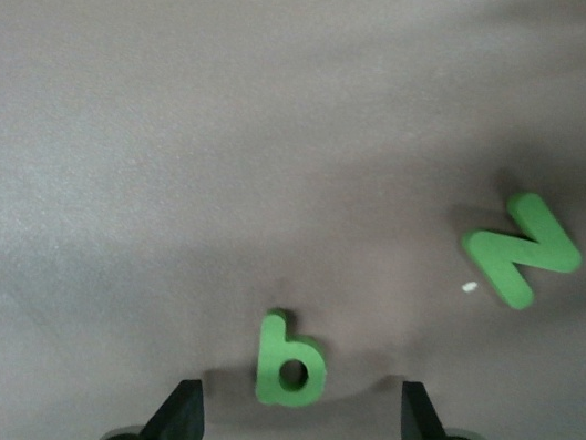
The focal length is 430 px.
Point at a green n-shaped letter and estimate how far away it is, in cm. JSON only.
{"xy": [549, 251], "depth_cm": 14.6}
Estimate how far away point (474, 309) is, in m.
0.155
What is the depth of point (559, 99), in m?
0.146
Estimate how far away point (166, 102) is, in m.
0.143
